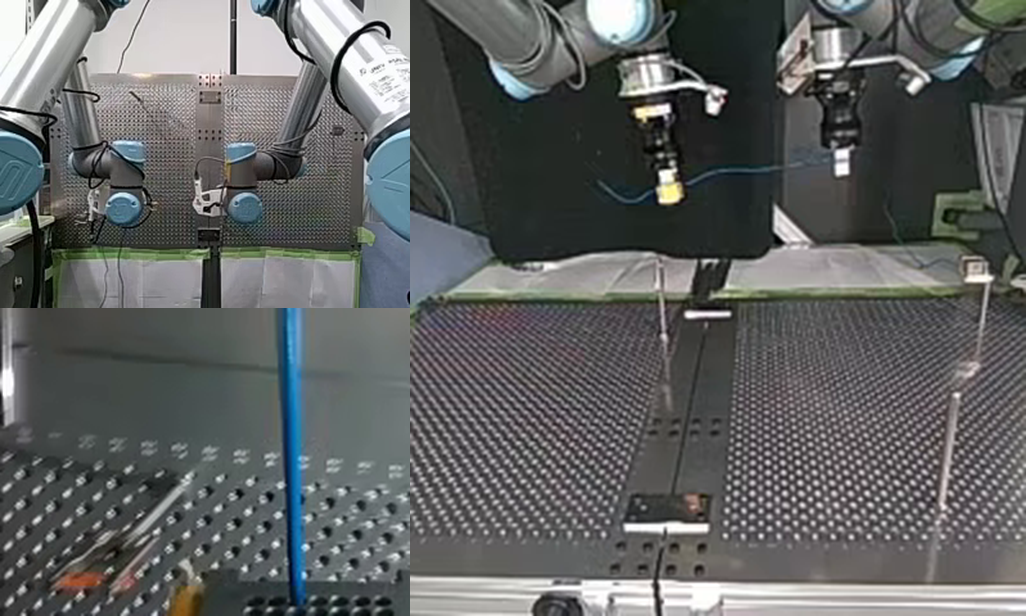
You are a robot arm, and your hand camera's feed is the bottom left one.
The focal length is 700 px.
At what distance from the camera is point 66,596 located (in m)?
0.492

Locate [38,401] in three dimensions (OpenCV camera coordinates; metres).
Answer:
(-0.104, -0.037, 0.466)

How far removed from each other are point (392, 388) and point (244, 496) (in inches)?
4.61

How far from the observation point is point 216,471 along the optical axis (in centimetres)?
45.3

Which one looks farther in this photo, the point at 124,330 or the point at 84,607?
the point at 84,607

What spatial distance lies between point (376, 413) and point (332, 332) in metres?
0.056

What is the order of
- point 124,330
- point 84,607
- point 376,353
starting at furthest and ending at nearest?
point 84,607, point 124,330, point 376,353

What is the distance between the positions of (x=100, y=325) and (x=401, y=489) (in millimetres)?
212

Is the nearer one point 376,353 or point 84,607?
point 376,353

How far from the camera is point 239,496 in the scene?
0.457 metres

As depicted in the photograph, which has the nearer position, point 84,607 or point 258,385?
point 258,385

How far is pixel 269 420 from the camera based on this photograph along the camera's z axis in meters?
0.439

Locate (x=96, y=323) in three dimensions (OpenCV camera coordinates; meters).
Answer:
(-0.065, -0.084, 0.448)

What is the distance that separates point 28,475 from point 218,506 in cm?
12.6

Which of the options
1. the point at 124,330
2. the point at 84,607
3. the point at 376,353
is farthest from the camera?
the point at 84,607

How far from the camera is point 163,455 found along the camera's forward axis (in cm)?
45.8

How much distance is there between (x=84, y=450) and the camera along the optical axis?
1.534ft

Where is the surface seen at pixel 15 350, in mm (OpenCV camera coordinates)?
(-116, -68, 463)

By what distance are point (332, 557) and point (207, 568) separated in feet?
0.277

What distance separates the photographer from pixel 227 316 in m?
0.431

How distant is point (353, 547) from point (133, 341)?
0.622 ft

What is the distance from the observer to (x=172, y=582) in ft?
1.560

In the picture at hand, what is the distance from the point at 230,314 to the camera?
430mm
